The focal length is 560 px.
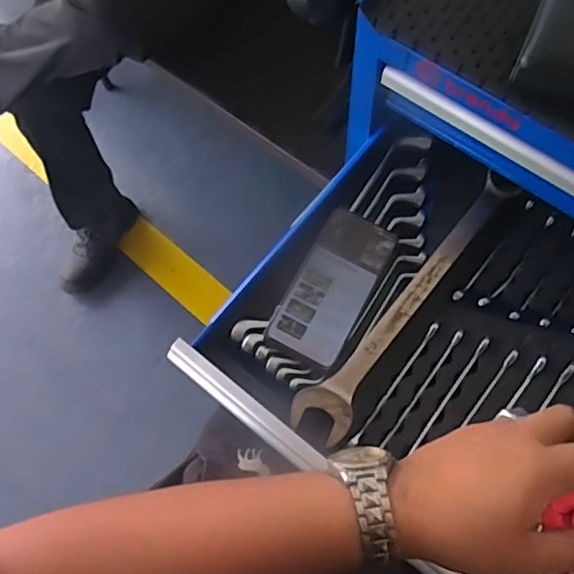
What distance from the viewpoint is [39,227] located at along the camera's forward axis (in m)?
1.503

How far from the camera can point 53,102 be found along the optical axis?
1.076 metres

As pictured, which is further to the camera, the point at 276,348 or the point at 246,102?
the point at 246,102

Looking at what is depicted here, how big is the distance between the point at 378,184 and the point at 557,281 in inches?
8.18

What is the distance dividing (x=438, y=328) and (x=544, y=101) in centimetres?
22.2

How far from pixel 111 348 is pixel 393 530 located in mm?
1204

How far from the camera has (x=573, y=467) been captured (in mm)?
313

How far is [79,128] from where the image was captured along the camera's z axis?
3.907 feet

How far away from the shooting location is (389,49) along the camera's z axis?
1.652ft

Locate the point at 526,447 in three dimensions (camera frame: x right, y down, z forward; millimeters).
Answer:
(140, 94, 325)

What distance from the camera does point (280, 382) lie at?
1.780ft

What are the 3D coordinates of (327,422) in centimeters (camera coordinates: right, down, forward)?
(3.8, 12.6, 51.7)

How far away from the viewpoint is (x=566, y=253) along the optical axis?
1.868ft

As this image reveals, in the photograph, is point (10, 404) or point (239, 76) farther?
point (10, 404)

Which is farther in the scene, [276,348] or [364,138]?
[364,138]

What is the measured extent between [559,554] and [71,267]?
4.306 feet

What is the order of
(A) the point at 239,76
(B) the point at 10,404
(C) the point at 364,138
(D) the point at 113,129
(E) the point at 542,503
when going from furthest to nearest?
(D) the point at 113,129, (B) the point at 10,404, (A) the point at 239,76, (C) the point at 364,138, (E) the point at 542,503

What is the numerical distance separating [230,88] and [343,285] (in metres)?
0.821

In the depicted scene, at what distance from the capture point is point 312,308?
0.552 metres

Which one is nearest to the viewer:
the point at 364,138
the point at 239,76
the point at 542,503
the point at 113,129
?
the point at 542,503

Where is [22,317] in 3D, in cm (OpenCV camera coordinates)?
(-68.9, 8.0, 144.9)

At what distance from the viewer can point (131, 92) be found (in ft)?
5.357

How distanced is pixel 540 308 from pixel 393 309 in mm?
147
